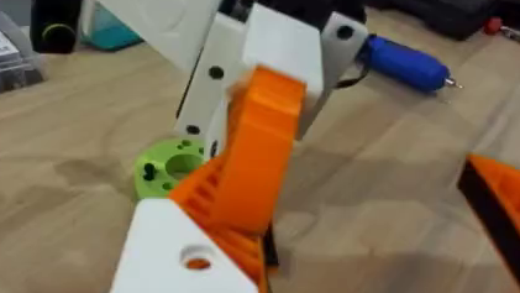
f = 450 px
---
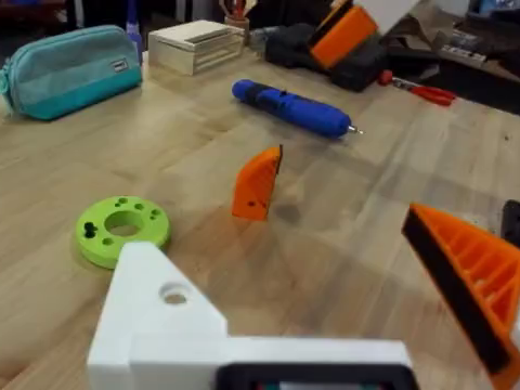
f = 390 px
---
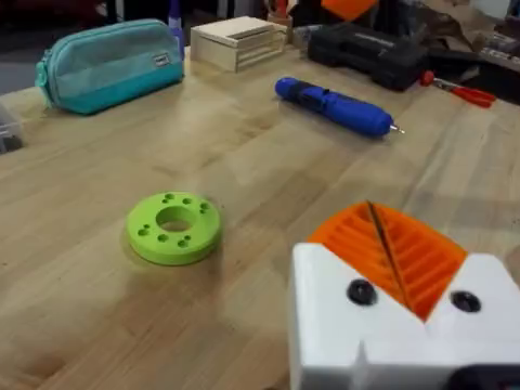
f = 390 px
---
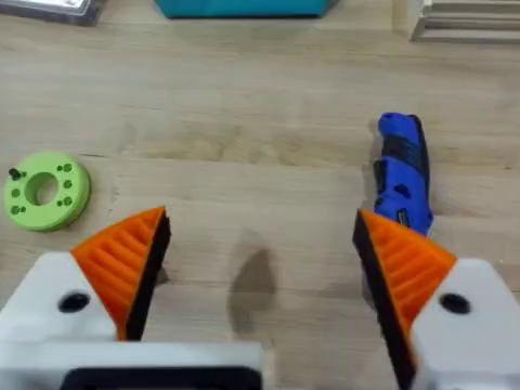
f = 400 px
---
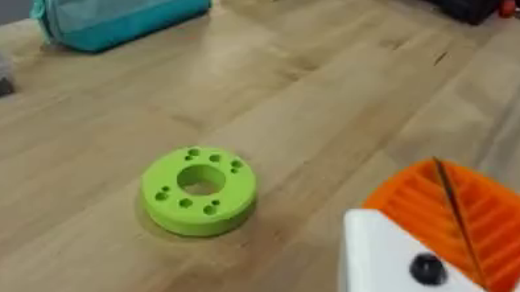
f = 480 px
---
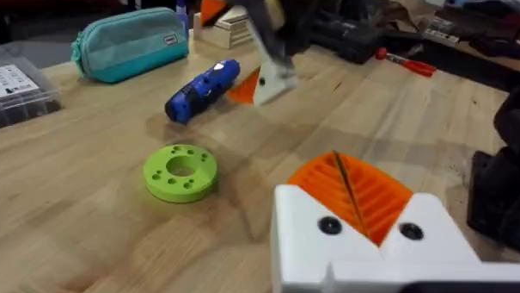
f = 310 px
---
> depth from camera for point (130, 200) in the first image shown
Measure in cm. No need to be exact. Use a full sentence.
The range from the camera to point (130, 200) in the first image shown is 38cm.
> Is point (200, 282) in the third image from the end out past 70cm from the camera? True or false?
False.
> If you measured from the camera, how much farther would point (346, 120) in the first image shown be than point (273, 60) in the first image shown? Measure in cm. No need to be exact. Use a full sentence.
Along the depth axis, point (346, 120) in the first image shown lies beyond point (273, 60) in the first image shown by 37cm.
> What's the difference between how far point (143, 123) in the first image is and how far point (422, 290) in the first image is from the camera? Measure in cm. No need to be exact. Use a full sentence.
Relative to point (422, 290) in the first image, point (143, 123) in the first image is further back by 11cm.
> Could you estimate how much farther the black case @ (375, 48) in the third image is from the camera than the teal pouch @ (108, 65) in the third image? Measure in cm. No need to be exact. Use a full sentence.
The depth of the black case @ (375, 48) in the third image exceeds that of the teal pouch @ (108, 65) in the third image by 23cm.
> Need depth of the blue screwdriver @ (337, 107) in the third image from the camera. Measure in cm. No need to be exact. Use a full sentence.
From where the picture was taken, the blue screwdriver @ (337, 107) in the third image is about 62cm away.
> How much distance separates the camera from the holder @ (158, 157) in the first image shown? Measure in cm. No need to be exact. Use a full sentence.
In camera coordinates, the holder @ (158, 157) in the first image shown has a depth of 40cm.
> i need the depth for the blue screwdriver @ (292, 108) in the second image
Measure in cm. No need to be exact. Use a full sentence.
The z-distance from the camera to the blue screwdriver @ (292, 108) in the second image is 64cm.
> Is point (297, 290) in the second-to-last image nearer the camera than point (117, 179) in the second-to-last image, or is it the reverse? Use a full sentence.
Checking point (297, 290) in the second-to-last image against point (117, 179) in the second-to-last image, the one with less depth is point (297, 290) in the second-to-last image.
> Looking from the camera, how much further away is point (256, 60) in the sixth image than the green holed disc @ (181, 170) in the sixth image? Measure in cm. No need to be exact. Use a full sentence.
Relative to the camera, point (256, 60) in the sixth image is deeper than the green holed disc @ (181, 170) in the sixth image by 34cm.
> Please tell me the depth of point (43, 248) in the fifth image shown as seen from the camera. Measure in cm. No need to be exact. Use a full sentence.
The distance from the camera to point (43, 248) in the fifth image shown is 36cm.
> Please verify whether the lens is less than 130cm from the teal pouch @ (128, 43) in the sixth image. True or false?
True.
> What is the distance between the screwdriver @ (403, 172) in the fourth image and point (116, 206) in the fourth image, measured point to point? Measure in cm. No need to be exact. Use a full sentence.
Going straight from the screwdriver @ (403, 172) in the fourth image to point (116, 206) in the fourth image covers 31cm.
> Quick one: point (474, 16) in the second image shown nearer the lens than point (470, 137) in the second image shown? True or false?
False.
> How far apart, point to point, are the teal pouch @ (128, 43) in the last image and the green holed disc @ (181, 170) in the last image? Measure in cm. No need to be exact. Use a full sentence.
The distance of the teal pouch @ (128, 43) in the last image from the green holed disc @ (181, 170) in the last image is about 31cm.
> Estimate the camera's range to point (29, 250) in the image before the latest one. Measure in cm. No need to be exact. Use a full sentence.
The range from the camera to point (29, 250) in the image before the latest one is 35cm.
